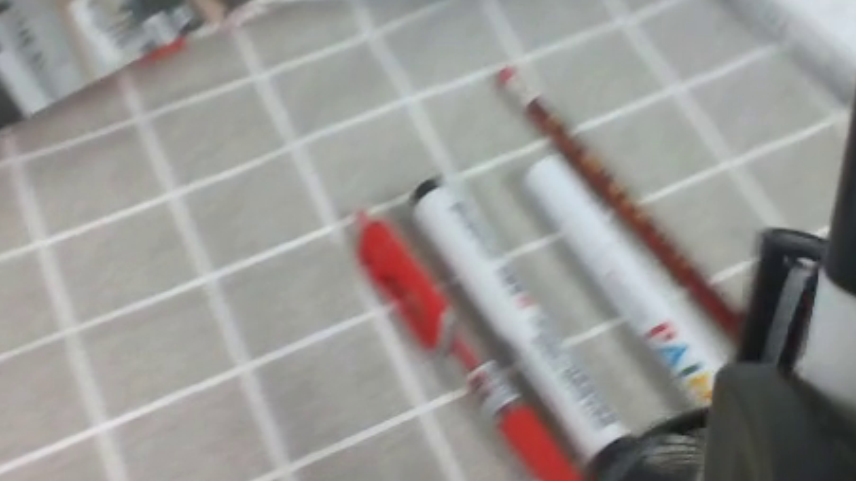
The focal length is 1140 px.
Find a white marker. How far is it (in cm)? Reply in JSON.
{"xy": [639, 296], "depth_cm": 38.9}
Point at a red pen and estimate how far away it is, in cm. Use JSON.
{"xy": [387, 258], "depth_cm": 39.8}
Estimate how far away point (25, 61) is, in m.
0.432
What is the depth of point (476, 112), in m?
0.444
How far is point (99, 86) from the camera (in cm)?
45.3
